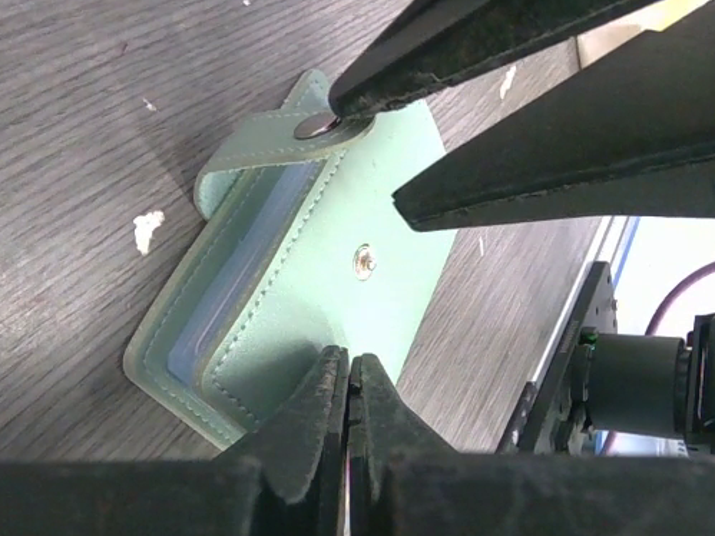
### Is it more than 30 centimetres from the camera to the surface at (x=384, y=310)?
No.

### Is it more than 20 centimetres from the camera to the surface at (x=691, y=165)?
No.

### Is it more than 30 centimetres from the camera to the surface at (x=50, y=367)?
No.

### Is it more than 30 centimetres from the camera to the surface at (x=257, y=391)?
No.

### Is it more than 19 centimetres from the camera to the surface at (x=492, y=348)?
Yes.

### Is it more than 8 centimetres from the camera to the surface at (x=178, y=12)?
Yes.

